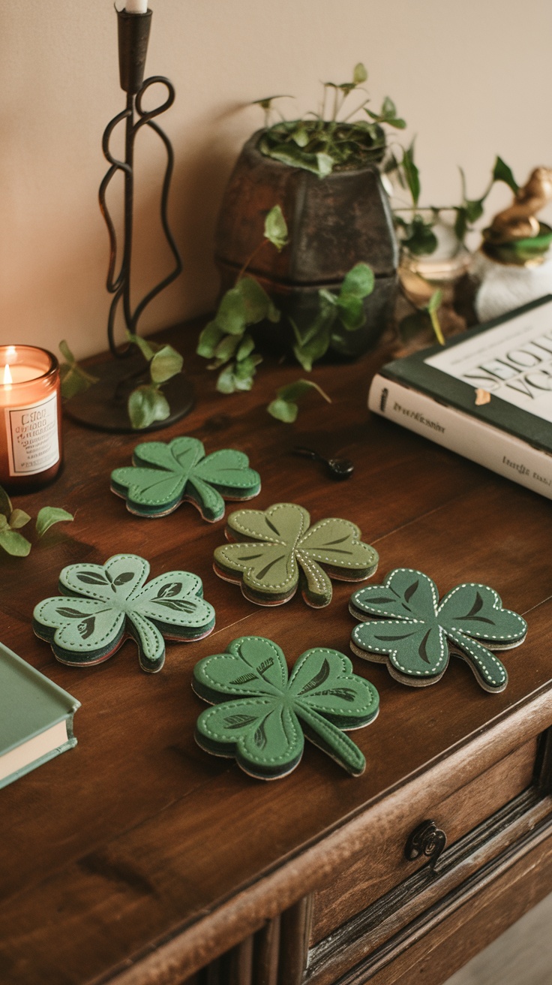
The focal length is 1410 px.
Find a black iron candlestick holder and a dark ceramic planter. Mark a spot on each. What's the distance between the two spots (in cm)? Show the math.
Black iron candlestick holder: at (119, 284), depth ~ 99.9 cm
Dark ceramic planter: at (314, 242), depth ~ 102.8 cm
Gap across the image ~ 14.3 cm
Depth gap = 102.8 - 99.9 = 2.9 cm
Distance = sqrt(gap across the image**2 + depth gap**2) = sqrt(14.3**2 + 2.9**2) = 14.6 cm
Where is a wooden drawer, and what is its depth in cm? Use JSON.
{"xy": [393, 841], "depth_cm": 82.8}
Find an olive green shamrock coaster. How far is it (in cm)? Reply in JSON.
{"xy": [121, 612], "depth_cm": 82.9}
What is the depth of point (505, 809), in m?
0.923
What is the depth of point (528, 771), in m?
0.928
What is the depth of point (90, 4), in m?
0.965
